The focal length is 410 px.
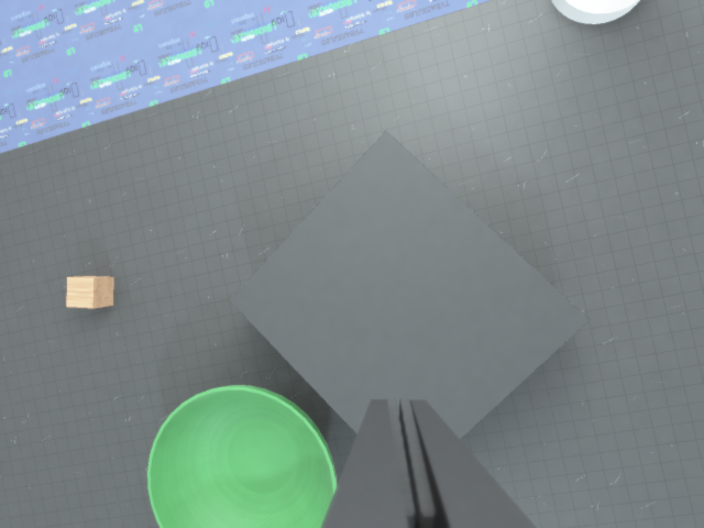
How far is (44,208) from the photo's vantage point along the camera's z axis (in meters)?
0.486

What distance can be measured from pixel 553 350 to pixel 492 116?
0.748 feet

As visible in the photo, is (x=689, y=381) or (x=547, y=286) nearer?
(x=547, y=286)

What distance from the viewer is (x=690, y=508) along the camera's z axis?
381 millimetres

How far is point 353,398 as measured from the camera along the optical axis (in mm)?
354

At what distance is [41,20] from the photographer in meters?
1.215

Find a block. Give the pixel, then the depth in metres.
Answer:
(89, 292), 0.441 metres

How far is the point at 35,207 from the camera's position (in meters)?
0.488

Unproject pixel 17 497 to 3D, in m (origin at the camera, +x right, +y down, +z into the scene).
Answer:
(-0.405, 0.283, 0.498)

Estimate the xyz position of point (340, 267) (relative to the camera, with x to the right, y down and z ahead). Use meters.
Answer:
(-0.010, 0.003, 0.354)

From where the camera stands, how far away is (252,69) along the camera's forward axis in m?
1.113

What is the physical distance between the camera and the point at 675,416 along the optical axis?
0.382 metres

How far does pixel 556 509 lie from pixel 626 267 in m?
0.243

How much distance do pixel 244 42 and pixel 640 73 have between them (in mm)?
1015

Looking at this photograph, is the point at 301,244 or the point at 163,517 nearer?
the point at 301,244

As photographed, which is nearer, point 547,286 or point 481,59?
point 547,286

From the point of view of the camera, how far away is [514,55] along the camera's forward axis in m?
0.399

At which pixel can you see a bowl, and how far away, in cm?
(240, 463), 44.7 cm

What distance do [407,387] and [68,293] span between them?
0.374m
